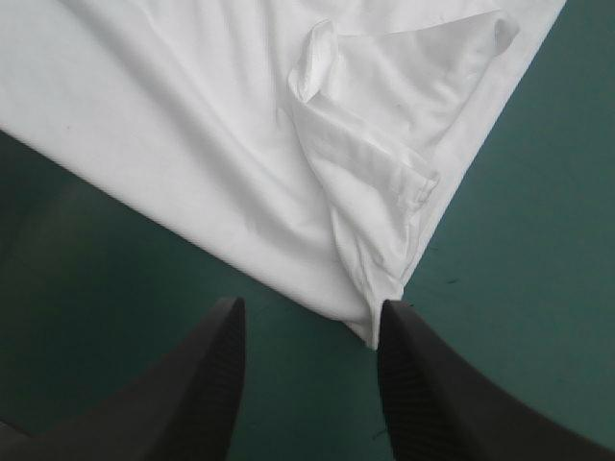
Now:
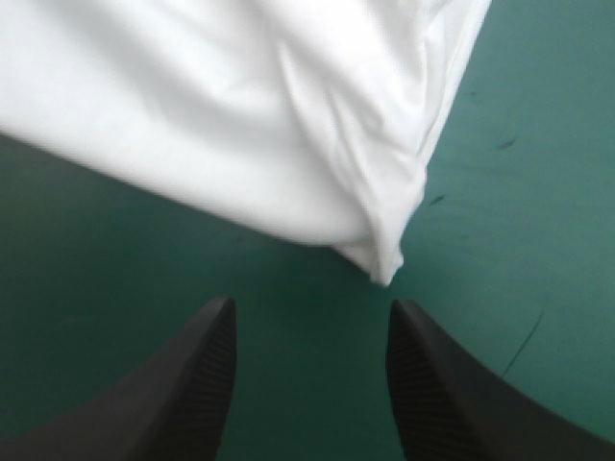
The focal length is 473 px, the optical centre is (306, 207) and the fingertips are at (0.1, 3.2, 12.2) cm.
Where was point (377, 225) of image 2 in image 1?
[374, 313]
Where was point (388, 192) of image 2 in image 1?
[382, 296]
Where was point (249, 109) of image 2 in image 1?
[309, 237]
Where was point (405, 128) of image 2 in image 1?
[395, 265]
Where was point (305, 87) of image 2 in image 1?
[343, 233]
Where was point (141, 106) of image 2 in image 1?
[244, 223]
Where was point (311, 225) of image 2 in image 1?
[336, 306]
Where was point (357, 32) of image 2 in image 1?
[375, 212]
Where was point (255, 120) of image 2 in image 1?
[311, 243]
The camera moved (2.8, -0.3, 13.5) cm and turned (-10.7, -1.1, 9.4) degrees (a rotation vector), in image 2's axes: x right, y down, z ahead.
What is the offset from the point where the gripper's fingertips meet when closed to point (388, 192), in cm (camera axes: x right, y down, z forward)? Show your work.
Same point in image 1: (382, 296)
Lens distortion: small
Corrected for the turn = (382, 296) rotated by (10.7, 1.1, -9.4) degrees = (396, 193)
Shift in x = 396 - 388 = 8 px, too small to triangulate
Estimated depth ≈ 15.0 cm
Right of the camera = (x - centre x) * depth / focal length = (388 - 306) * 15.0 / 473 = 2.6 cm
Down from the camera = (y - centre y) * depth / focal length = (192 - 207) * 15.0 / 473 = -0.5 cm
From the fingertips = (right, down, depth) - fingertips = (2.6, -0.5, 15.0) - (0.1, 3.2, 12.2) = (2.5, -3.7, 2.8) cm
Between the fingers? no
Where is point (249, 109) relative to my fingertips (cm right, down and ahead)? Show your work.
Same point in image 1: (309, 237)
Lens distortion: small
Corrected for the turn = (309, 237) rotated by (10.7, 1.1, -9.4) degrees = (316, 147)
Shift in x = 316 - 249 = 67 px
Pixels from centre = 316 - 306 = 10 px
Depth = (focal length * move right - pixels from centre * move ahead) / shift = (473 * 2.8 - 10 * 13.5) / 67 = (1324.4 - 135) / 67 = 1189.4 / 67 = 17.8 cm
Right of the camera = (x - centre x) * depth / focal length = (249 - 306) * 17.8 / 473 = -2.1 cm
Down from the camera = (y - centre y) * depth / focal length = (109 - 207) * 17.8 / 473 = -3.7 cm
From the fingertips = (right, down, depth) - fingertips = (-2.1, -3.7, 17.8) - (0.1, 3.2, 12.2) = (-2.2, -6.9, 5.6) cm
Between the fingers? no
